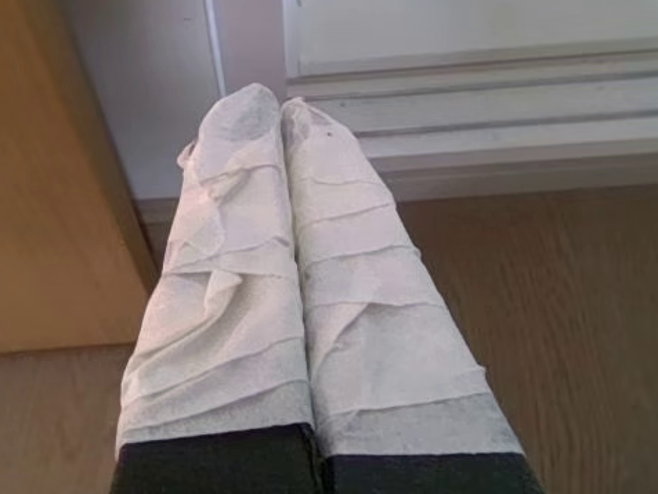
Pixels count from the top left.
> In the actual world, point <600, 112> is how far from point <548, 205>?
My estimate is 9.6 centimetres.
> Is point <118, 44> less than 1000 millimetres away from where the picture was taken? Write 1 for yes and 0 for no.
1
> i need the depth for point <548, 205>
Depth: 86.0 centimetres.
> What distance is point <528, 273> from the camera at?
About 83.1 centimetres.
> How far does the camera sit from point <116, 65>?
The camera is 58.5 centimetres from point <116, 65>.
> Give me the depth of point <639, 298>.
I'd say 82.4 centimetres.
